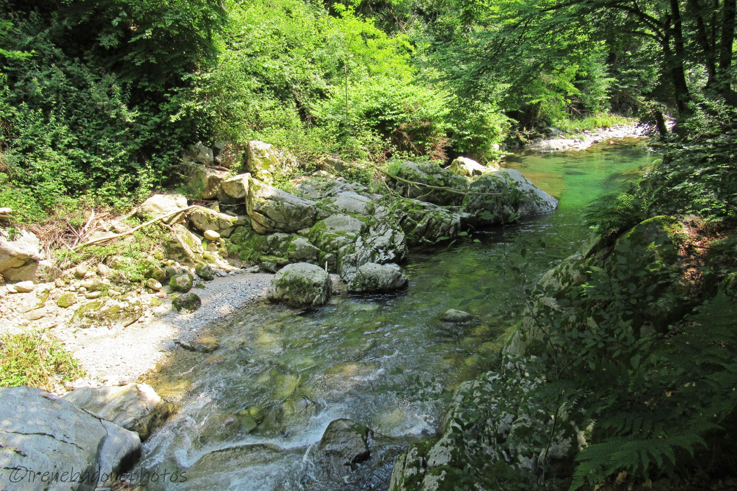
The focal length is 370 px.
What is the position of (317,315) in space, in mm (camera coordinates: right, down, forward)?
(-922, 1280, 6680)

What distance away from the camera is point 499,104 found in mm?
6461

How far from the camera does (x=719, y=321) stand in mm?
1594

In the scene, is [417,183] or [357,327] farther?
[417,183]

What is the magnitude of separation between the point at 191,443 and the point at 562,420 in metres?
3.75

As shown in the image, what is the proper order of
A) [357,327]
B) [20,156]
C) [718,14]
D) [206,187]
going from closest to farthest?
1. [718,14]
2. [357,327]
3. [20,156]
4. [206,187]

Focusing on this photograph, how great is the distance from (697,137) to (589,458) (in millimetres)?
3413

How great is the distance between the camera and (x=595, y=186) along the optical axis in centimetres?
1379

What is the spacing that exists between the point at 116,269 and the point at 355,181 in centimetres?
669

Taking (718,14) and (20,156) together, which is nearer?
(718,14)

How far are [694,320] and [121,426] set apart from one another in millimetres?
5281

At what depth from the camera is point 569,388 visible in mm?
1704

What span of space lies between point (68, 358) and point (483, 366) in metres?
5.60

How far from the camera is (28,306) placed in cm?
596

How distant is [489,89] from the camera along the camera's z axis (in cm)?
582

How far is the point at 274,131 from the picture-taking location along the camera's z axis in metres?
11.3

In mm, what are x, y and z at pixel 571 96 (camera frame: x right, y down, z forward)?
(15299, -11265, 27797)

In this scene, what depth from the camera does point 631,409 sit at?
5.23 feet

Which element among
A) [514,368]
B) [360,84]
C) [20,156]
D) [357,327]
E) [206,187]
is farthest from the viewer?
[360,84]

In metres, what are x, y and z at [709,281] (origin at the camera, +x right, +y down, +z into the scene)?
(2.54, 0.27, 2.73)

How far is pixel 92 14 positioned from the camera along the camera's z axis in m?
9.62

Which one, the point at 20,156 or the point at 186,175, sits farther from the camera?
the point at 186,175

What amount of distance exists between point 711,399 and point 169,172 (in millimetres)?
11448
